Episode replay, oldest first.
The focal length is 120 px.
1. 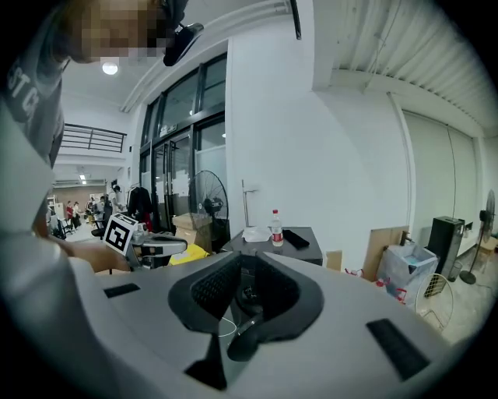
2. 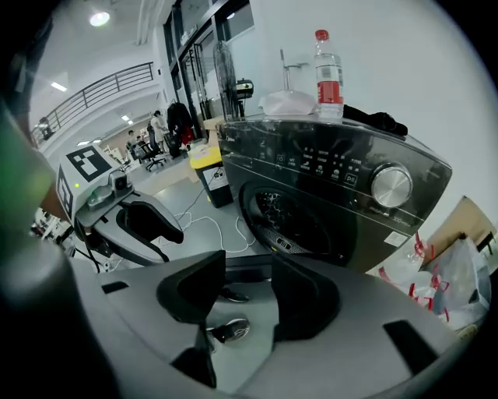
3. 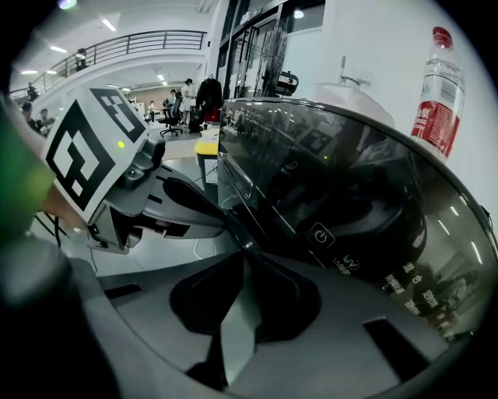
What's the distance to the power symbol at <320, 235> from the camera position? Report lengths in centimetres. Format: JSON {"value_cm": 8.7}
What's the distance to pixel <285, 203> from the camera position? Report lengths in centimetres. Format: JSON {"value_cm": 11.1}
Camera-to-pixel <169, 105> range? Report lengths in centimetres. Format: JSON {"value_cm": 256.4}
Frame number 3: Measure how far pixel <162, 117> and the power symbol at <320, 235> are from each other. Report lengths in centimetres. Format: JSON {"value_cm": 460.6}
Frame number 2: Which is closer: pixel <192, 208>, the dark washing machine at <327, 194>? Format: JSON {"value": "dark washing machine at <327, 194>"}
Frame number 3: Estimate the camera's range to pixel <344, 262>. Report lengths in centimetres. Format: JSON {"value_cm": 7.0}
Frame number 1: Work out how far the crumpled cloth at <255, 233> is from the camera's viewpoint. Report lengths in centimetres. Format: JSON {"value_cm": 78.3}
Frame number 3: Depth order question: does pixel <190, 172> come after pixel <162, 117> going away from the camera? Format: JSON {"value": false}
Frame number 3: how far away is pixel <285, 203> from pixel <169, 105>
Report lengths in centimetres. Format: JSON {"value_cm": 440.5}
